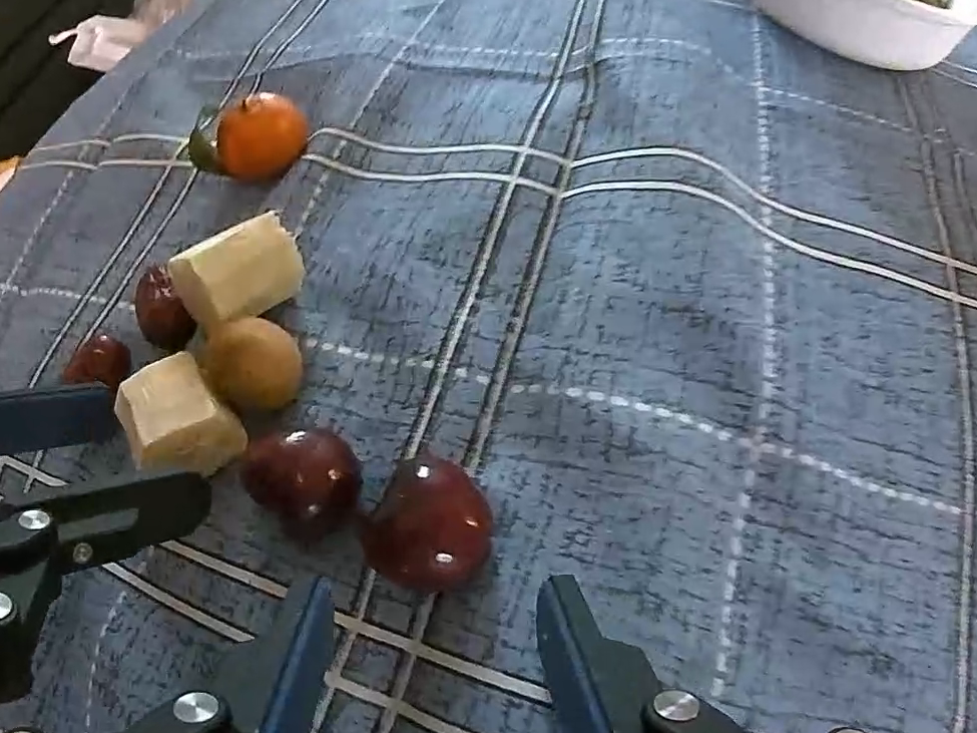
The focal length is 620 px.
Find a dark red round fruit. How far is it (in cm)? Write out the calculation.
Position in the image: (428, 530)
Endpoints: (396, 584), (466, 474)
Span in pixels = √((466 - 396)² + (584 - 474)²) = 130 px
Physical span ≈ 2.9 cm
Distance from the camera = focal length · physical span / span in pixels = 620 · 2.9 / 130 = 13.8 cm
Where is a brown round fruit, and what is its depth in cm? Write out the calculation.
Position in the image: (251, 359)
Endpoints: (251, 318), (251, 409)
Span in pixels = 409 - 318 = 91 px
Physical span ≈ 2.5 cm
Distance from the camera = focal length · physical span / span in pixels = 620 · 2.5 / 91 = 17.0 cm
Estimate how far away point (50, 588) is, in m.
0.101
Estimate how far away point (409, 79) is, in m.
0.224
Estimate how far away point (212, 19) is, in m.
0.288
